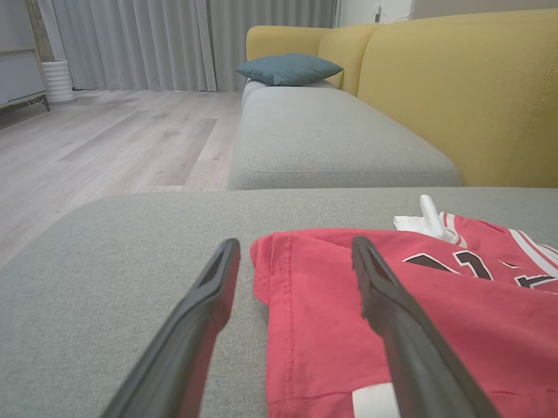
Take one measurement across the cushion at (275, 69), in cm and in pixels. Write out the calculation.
True size ≈ 64.6 cm
Edge pixels: (236, 69), (342, 69)
Size in the image = 342 - 236 = 106 px
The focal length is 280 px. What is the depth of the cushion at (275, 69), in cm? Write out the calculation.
Depth = focal length * true size / size in the image = 280 * 64.6 / 106 = 170.6 cm
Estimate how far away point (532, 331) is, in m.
0.19
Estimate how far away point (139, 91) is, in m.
3.27
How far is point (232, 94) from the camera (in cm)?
321.6
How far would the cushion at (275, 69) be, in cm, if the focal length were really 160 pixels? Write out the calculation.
Depth = focal length * true size / size in the image = 160 * 64.6 / 106 = 97.5 cm
